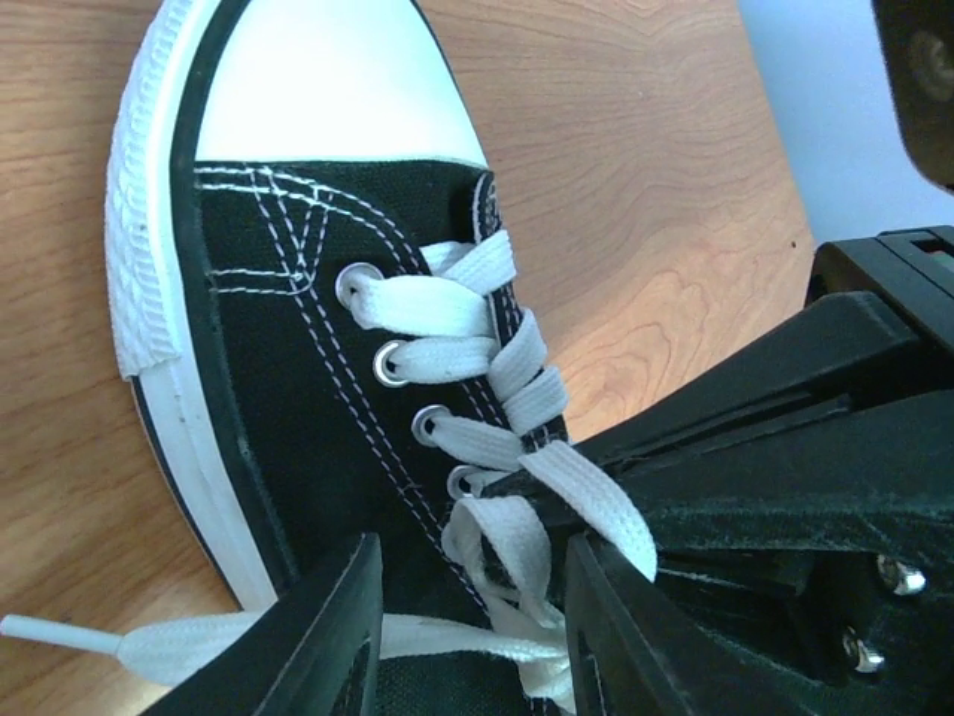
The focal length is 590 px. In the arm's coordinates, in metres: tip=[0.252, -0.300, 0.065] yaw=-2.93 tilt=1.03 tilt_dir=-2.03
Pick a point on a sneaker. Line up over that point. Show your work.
Sneaker: at (333, 357)
Going straight down, the gripper lands at: (476, 571)
Error right in the picture ~ -0.017 m
Error up in the picture ~ 0.037 m
Picture right, in the arm's axes = (cos(yaw), sin(yaw)) = (cos(-2.93), sin(-2.93)) = (-0.978, -0.210)
Picture up, in the arm's axes = (-sin(yaw), cos(yaw)) = (0.210, -0.978)
Move = error right * picture right + error up * picture up = -0.017 * (-0.978, -0.210) + 0.037 * (0.210, -0.978) = (0.024, -0.033) m
New position = tip + move = (0.252, -0.300) + (0.024, -0.033) = (0.276, -0.333) m
Length of the move = sqrt(0.024**2 + (-0.033)**2) = 0.041 m
Already lined up (within 0.02 m)? 0.041 >= 0.02, so no
